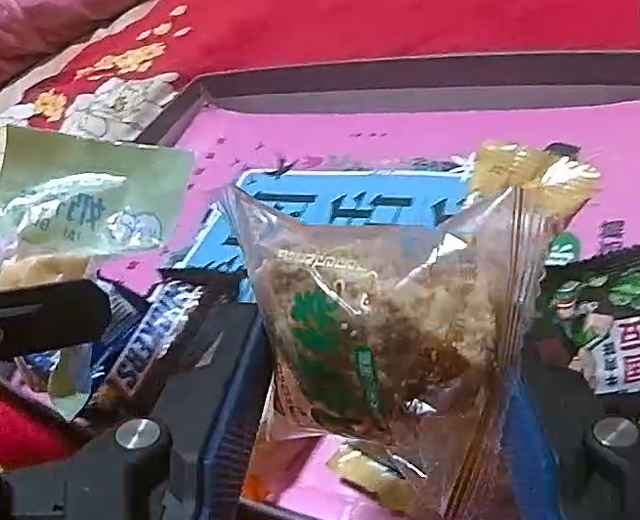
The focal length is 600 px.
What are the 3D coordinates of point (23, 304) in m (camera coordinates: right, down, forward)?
(-0.082, 0.015, 0.152)

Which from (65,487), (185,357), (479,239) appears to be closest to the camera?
(65,487)

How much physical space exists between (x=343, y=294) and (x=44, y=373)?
121 millimetres

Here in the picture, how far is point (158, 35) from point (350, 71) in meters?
0.29

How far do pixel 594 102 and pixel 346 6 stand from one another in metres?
0.26

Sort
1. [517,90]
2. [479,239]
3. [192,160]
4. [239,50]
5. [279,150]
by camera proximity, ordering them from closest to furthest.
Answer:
[479,239] < [192,160] < [517,90] < [279,150] < [239,50]

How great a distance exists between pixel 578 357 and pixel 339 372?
79 millimetres

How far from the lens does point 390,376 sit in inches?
3.98

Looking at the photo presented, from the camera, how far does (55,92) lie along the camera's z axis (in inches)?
18.27

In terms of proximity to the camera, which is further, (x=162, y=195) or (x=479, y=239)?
(x=162, y=195)

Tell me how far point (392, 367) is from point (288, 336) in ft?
0.07

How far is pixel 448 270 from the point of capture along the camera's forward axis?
0.10 m

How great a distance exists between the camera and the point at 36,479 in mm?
78

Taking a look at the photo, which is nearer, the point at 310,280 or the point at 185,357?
the point at 310,280

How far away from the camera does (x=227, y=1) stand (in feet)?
1.70

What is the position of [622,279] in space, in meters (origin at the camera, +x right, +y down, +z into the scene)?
(0.089, 0.008, 0.162)

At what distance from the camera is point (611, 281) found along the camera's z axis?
6.40 inches

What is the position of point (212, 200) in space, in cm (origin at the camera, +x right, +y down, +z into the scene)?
(-5.7, -3.0, 31.4)

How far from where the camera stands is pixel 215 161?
0.34m

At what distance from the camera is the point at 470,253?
0.332 ft

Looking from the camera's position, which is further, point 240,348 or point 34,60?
point 34,60

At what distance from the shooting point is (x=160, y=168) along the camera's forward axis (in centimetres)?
19.0

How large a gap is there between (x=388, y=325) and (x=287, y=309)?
2.0 centimetres
